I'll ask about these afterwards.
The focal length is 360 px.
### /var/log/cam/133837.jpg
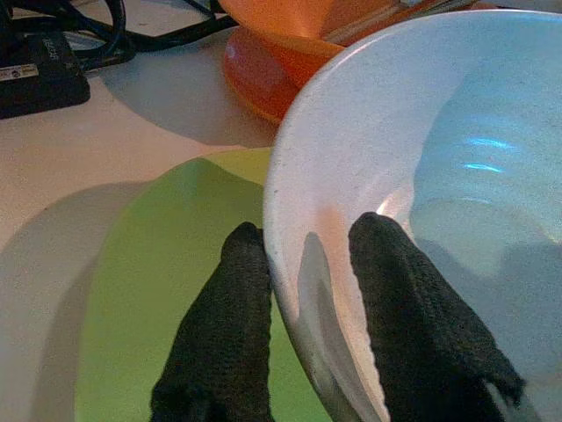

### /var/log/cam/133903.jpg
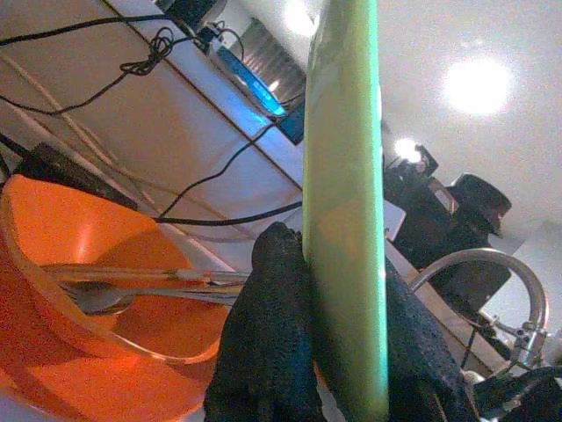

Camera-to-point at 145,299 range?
~32 cm.

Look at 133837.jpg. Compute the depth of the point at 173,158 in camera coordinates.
~20 cm.

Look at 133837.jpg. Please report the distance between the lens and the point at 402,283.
~7 cm.

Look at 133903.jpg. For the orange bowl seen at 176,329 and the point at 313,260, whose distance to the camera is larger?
The orange bowl seen at 176,329.

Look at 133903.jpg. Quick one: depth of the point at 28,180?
~25 cm.

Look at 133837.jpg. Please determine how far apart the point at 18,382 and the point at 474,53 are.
~20 cm.

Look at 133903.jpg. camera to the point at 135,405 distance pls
~24 cm.

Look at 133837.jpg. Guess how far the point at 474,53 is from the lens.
~13 cm.

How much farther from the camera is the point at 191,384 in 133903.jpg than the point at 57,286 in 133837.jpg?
16 cm.

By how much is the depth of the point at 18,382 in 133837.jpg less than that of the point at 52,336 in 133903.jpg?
11 cm.

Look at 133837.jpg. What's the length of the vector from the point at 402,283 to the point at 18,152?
~22 cm.

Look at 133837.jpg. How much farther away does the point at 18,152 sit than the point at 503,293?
~7 cm.

